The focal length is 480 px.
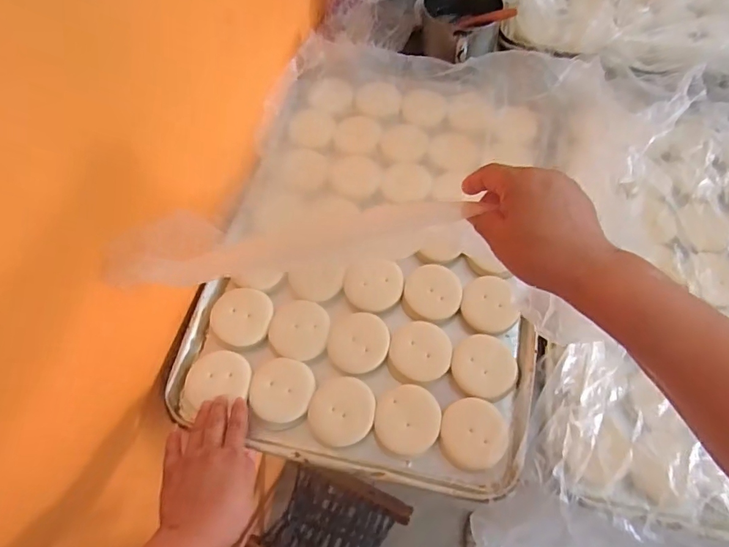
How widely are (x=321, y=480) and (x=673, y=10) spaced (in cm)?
106.6

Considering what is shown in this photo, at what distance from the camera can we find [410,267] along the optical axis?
23.79 inches

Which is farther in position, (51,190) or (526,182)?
(51,190)

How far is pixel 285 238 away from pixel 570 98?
0.438 metres

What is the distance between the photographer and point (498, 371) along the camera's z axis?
0.538 meters

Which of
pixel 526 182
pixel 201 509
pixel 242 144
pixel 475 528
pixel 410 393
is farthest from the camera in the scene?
pixel 475 528

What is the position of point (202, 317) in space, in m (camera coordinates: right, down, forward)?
(-0.191, 0.052, 0.573)

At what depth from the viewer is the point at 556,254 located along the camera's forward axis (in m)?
0.295

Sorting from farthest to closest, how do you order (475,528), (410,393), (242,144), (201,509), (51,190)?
(475,528) → (242,144) → (410,393) → (201,509) → (51,190)

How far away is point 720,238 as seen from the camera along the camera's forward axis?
58.2 centimetres

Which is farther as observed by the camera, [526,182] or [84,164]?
[84,164]

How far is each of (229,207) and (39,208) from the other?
244 mm

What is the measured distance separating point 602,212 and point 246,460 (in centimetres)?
49.5

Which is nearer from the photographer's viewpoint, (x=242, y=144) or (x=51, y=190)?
(x=51, y=190)

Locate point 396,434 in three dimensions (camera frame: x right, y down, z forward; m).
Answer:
(0.035, 0.173, 0.511)

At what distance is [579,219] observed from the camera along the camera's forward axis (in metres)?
0.305

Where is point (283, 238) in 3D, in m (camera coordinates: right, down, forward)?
(-0.105, -0.046, 0.623)

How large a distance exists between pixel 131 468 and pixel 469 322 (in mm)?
412

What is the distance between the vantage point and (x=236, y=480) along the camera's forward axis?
1.421 ft

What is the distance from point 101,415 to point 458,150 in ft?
1.738

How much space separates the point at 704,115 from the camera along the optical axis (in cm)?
65.5

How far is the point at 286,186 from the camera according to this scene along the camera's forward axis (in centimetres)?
65.1

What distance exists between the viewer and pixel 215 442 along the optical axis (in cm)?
46.3
